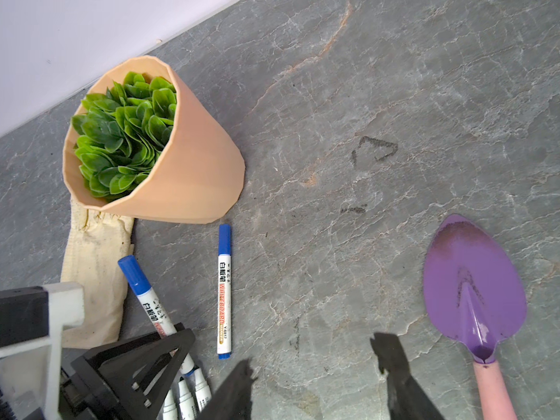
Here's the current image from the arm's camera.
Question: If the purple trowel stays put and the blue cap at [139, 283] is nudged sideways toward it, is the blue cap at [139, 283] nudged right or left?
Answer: right

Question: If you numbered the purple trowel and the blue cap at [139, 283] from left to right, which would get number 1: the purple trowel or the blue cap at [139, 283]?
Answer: the blue cap

